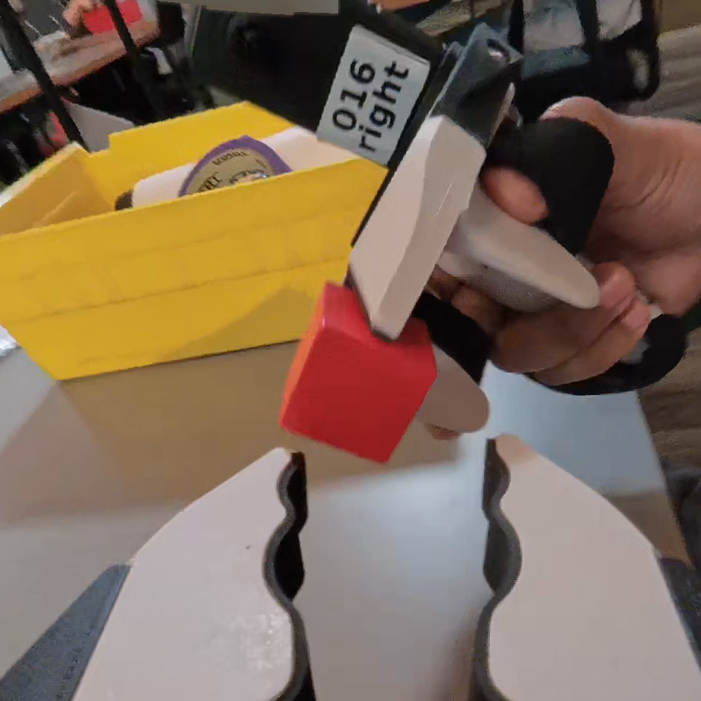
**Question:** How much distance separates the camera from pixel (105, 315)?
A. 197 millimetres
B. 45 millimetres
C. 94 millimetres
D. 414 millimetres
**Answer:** D. 414 millimetres

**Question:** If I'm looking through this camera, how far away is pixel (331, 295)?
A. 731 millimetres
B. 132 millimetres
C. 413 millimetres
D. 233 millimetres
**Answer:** B. 132 millimetres

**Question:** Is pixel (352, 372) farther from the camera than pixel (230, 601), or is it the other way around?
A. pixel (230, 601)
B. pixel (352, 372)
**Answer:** B. pixel (352, 372)

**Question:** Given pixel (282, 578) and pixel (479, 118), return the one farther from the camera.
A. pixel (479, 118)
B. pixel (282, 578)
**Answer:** A. pixel (479, 118)

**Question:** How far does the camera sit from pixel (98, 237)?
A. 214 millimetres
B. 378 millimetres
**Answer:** B. 378 millimetres

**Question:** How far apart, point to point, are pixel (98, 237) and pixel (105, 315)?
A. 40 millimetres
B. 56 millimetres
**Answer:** B. 56 millimetres

